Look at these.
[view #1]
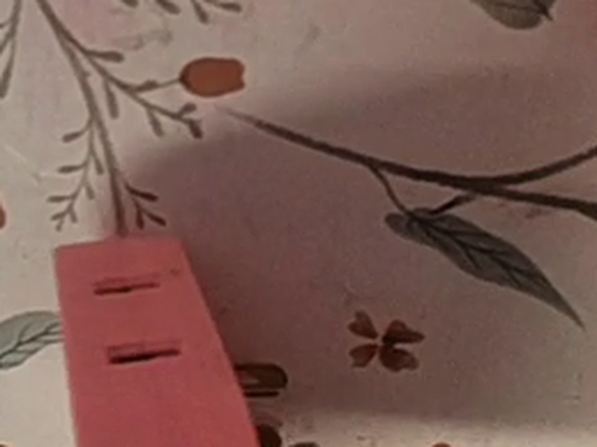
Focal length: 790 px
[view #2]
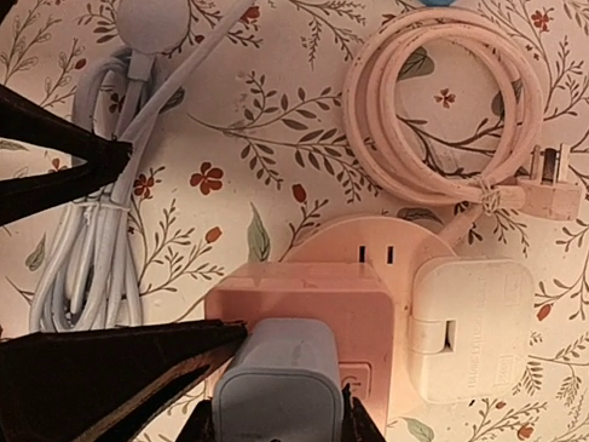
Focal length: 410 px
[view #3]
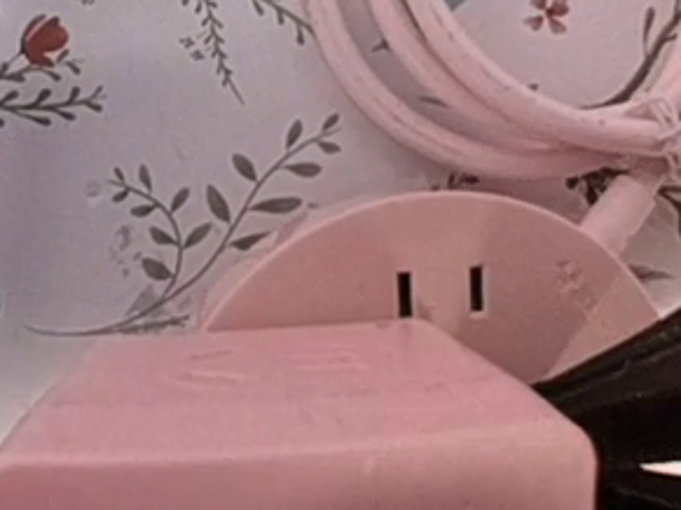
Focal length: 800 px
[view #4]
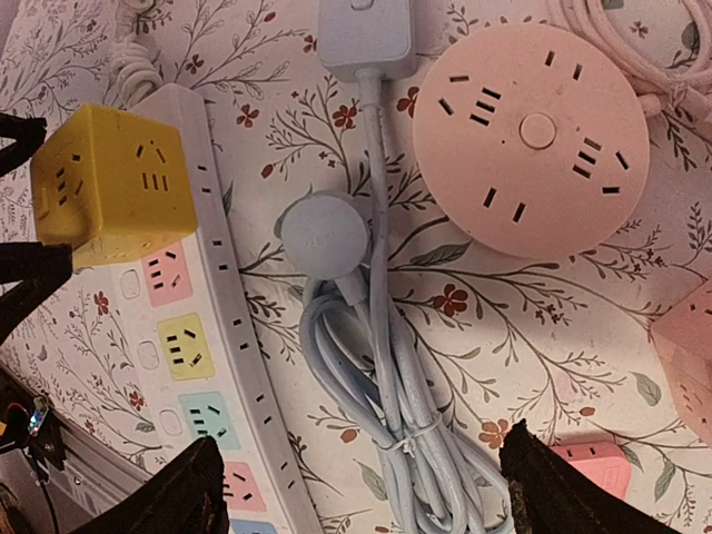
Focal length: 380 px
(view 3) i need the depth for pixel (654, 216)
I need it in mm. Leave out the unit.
171

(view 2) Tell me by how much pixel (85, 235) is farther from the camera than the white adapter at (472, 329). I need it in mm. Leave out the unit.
36

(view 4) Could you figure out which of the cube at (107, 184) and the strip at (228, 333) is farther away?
strip

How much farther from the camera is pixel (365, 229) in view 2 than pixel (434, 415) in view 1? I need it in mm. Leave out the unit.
62

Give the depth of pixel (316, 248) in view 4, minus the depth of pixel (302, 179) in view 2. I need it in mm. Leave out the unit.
-55

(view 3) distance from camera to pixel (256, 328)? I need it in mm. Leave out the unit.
130

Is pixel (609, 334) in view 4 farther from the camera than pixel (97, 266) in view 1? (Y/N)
Y.

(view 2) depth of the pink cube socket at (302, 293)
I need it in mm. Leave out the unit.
121

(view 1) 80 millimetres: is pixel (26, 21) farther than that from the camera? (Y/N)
Y.

